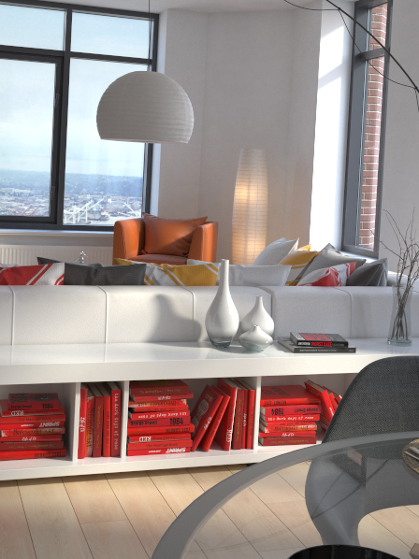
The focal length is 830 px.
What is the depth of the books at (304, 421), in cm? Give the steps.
Edge pixels: (259, 420), (318, 420)
True size ≈ 27.5 cm
Size in the image = 318 - 259 = 59 px
Distance from the camera = focal length × true size / size in the image = 830 × 27.5 / 59 = 386.9 cm
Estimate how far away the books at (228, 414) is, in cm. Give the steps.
Edge pixels: (227, 380), (224, 450)
True size ≈ 31.5 cm
Size in the image = √((227 - 224)² + (450 - 380)²) = 70 px
Distance from the camera = focal length × true size / size in the image = 830 × 31.5 / 70 = 373.5 cm
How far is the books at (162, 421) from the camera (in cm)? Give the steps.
Edge pixels: (127, 424), (190, 420)
True size ≈ 27.8 cm
Size in the image = √((190 - 127)² + (424 - 420)²) = 63 px
Distance from the camera = focal length × true size / size in the image = 830 × 27.8 / 63 = 366.3 cm
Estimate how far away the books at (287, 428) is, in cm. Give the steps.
Edge pixels: (259, 427), (316, 427)
True size ≈ 26.7 cm
Size in the image = 316 - 259 = 57 px
Distance from the camera = focal length × true size / size in the image = 830 × 26.7 / 57 = 388.8 cm
